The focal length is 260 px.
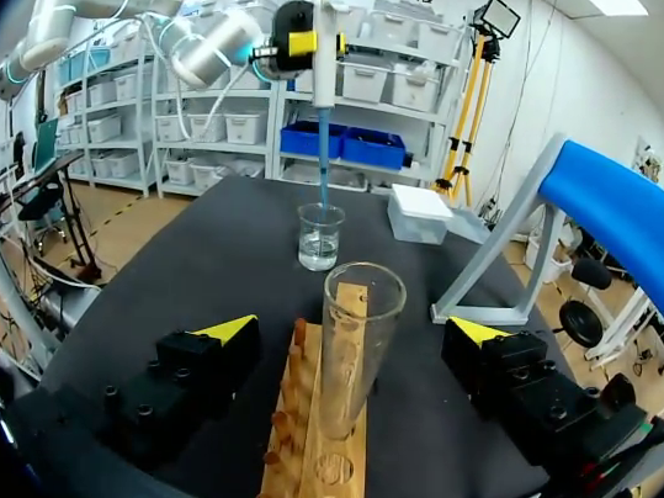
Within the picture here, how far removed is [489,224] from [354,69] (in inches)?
76.49

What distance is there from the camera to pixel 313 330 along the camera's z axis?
278 mm

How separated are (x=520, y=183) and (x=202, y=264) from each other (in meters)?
2.806

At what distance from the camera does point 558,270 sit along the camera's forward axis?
150.1 cm

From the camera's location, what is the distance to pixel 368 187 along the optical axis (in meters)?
2.033

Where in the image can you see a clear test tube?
(360, 348)

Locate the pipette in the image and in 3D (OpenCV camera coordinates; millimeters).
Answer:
[324,52], at (-12, -199, 210)

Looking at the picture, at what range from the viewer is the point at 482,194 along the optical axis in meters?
2.210

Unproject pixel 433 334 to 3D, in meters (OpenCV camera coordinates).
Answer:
(0.126, 0.111, 0.302)

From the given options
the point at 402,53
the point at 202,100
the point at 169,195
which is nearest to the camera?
the point at 402,53

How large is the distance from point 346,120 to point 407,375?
2.166 metres

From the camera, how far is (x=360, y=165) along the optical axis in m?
1.657

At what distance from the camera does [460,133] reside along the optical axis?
4.449 ft

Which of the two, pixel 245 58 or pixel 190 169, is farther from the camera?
pixel 190 169

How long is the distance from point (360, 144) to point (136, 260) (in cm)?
149.0

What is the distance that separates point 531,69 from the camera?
1.430 m

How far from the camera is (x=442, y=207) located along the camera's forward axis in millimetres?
476

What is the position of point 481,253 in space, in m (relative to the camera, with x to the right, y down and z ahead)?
(0.169, 0.007, 0.263)

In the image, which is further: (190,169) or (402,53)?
(190,169)
